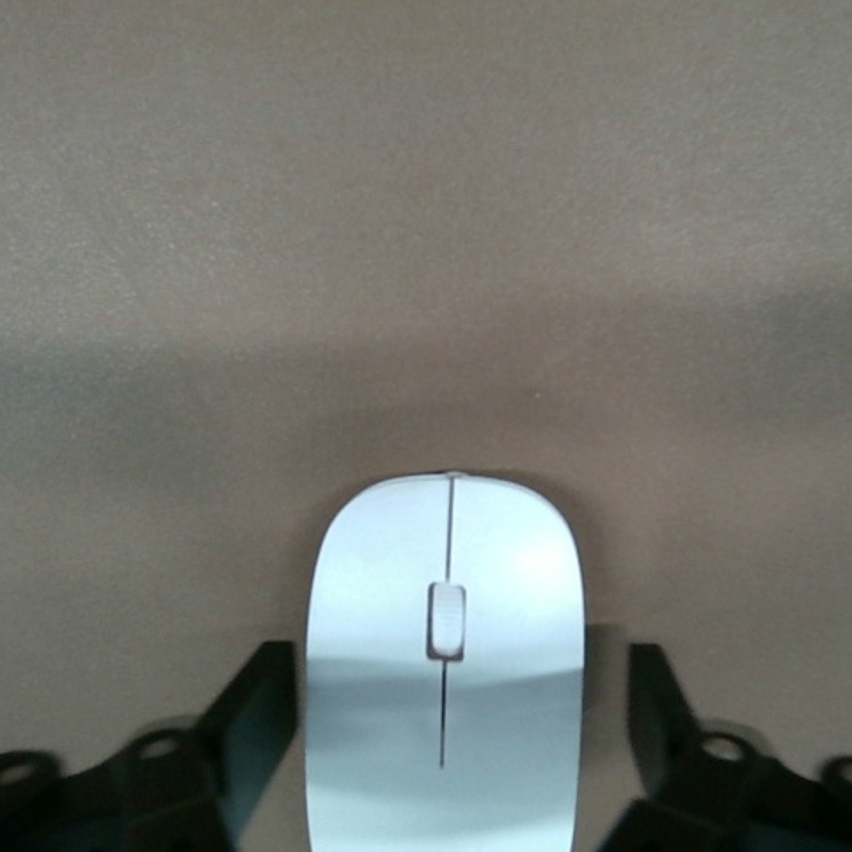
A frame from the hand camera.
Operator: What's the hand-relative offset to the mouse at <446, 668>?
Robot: Left by 0.001 meters, up by 0.020 meters and back by 0.030 meters.
